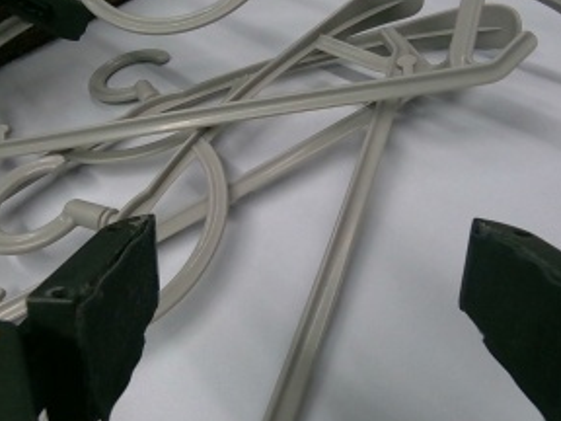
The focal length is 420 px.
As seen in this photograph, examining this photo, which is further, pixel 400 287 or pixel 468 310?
pixel 400 287

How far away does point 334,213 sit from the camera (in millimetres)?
212

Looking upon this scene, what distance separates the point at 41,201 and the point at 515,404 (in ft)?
0.829

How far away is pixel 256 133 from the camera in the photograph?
0.255 m

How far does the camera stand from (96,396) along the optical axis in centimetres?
6.8

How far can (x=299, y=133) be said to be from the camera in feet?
0.822

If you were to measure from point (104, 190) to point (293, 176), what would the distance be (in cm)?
11.0

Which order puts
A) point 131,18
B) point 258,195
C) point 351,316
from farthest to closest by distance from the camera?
1. point 131,18
2. point 258,195
3. point 351,316

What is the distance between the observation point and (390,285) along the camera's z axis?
0.607 ft

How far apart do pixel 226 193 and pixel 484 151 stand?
136mm

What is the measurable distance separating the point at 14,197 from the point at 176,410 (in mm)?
169

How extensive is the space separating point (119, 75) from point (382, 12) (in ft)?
0.639

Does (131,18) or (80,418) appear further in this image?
(131,18)

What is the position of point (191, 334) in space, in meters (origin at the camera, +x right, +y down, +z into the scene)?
(-0.039, 0.054, 0.183)

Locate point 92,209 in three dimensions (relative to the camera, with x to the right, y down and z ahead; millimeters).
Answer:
(-92, 0, 205)

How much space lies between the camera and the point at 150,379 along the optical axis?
173 millimetres

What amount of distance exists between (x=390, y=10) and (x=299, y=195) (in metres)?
0.154

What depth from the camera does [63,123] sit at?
0.287 meters

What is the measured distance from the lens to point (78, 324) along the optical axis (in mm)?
63

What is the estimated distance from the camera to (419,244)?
195 millimetres

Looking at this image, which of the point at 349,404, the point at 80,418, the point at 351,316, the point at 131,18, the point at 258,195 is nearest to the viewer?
the point at 80,418

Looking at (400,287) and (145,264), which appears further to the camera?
(400,287)

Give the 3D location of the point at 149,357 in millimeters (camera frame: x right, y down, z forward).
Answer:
(-56, 63, 179)
